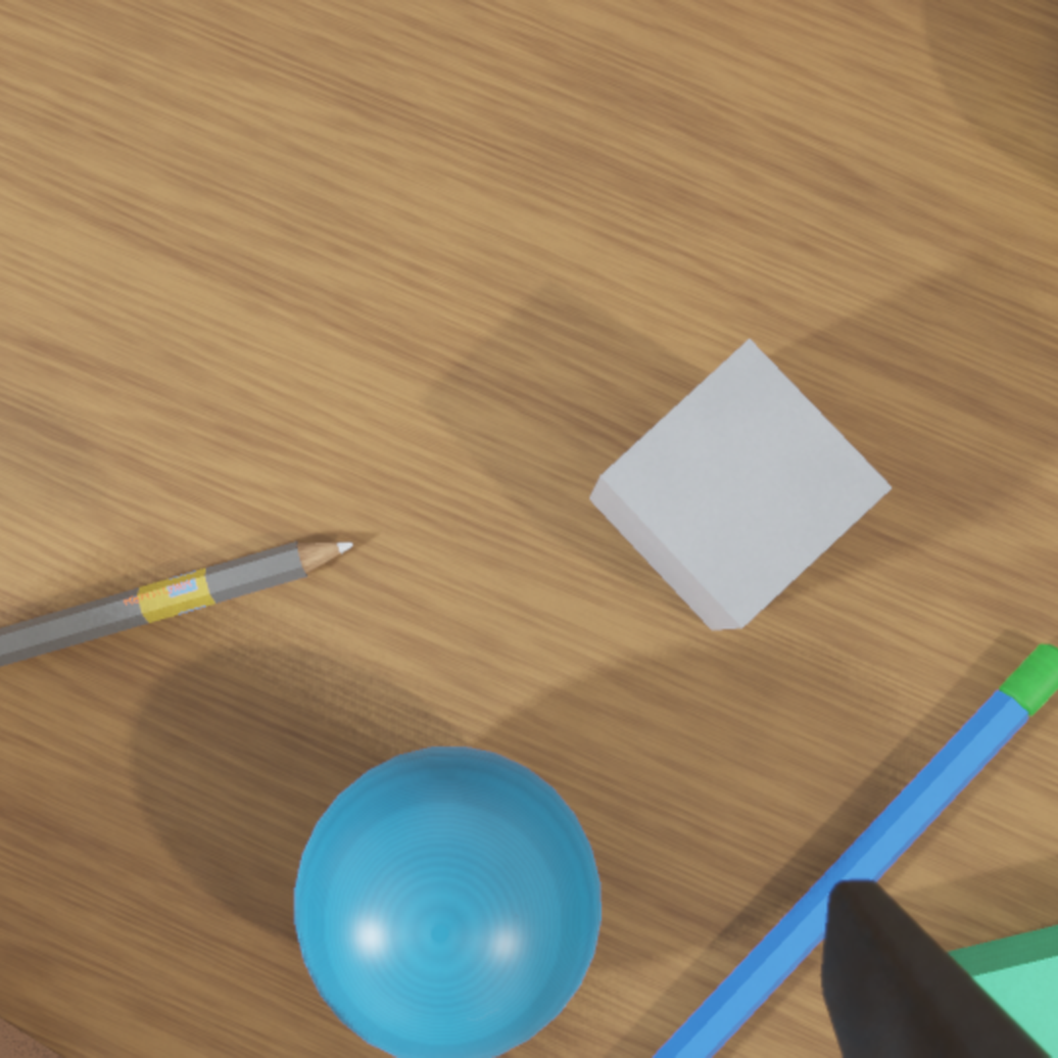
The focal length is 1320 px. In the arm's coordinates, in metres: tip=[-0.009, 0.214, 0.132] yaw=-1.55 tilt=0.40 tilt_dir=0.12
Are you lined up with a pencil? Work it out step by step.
Pencil: at (114, 614)
Where the gripper would land: (423, 838)
Error right in the picture ~ -0.067 m
Error up in the picture ~ 0.039 m
Picture right, in the arm's axes = (cos(yaw), sin(yaw)) = (cos(-1.55), sin(-1.55)) = (0.021, -1.000)
Picture up, in the arm's axes = (-sin(yaw), cos(yaw)) = (1.000, 0.021)
Move = error right * picture right + error up * picture up = -0.067 * (0.021, -1.000) + 0.039 * (1.000, 0.021) = (0.038, 0.068) m
Goal = tip + move = (-0.009, 0.214) + (0.038, 0.068) = (0.029, 0.282) m
Distance to move = sqrt(0.038**2 + 0.068**2) = 0.078 m
Lined up (within 0.02 m)? 0.078 >= 0.02, so no
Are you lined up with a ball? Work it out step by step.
Ball: at (447, 904)
Where the gripper would land: (423, 838)
Error right in the picture ~ 0.004 m
Error up in the picture ~ -0.010 m
Picture right, in the arm's axes = (cos(yaw), sin(yaw)) = (cos(-1.55), sin(-1.55)) = (0.021, -1.000)
Picture up, in the arm's axes = (-sin(yaw), cos(yaw)) = (1.000, 0.021)
Move = error right * picture right + error up * picture up = 0.004 * (0.021, -1.000) + (-0.010) * (1.000, 0.021) = (-0.010, -0.004) m
Goal = tip + move = (-0.009, 0.214) + (-0.010, -0.004) = (-0.019, 0.210) m
Distance to move = sqrt((-0.010)**2 + (-0.004)**2) = 0.011 m
Lined up (within 0.02 m)? 0.011 < 0.02, so yes
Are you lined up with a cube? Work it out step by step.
Cube: at (737, 490)
Where the gripper would land: (423, 838)
Error right in the picture ~ 0.056 m
Error up in the picture ~ 0.061 m
Picture right, in the arm's axes = (cos(yaw), sin(yaw)) = (cos(-1.55), sin(-1.55)) = (0.021, -1.000)
Picture up, in the arm's axes = (-sin(yaw), cos(yaw)) = (1.000, 0.021)
Move = error right * picture right + error up * picture up = 0.056 * (0.021, -1.000) + 0.061 * (1.000, 0.021) = (0.062, -0.055) m
Goal = tip + move = (-0.009, 0.214) + (0.062, -0.055) = (0.053, 0.159) m
Distance to move = sqrt(0.062**2 + (-0.055)**2) = 0.083 m
Lined up (within 0.02 m)? 0.083 >= 0.02, so no
